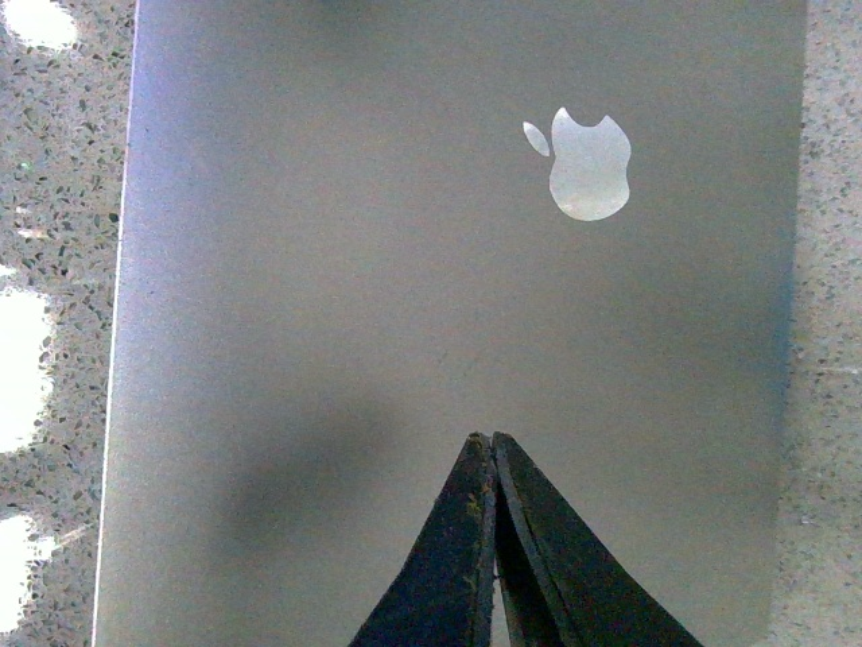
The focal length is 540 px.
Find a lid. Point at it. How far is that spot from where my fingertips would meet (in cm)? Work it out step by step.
Where the fingertips would meet: pixel (473, 450), depth ≈ 10.0 cm
Lid: pixel (406, 270), depth ≈ 15.7 cm
Ahead = object depth - fingertip depth = 15.7 - 10.0 = 5.7 cm
Right of the fingertips ≈ -1.5 cm
Down from the fingertips ≈ -4.0 cm
Straight-line distance = √(ahead² + right² + down²) = √(5.7² + (-1.5)² + (-4.0)²) = 7.1 cm
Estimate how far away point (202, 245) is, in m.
0.149
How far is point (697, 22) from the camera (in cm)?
19.4
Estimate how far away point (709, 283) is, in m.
0.196
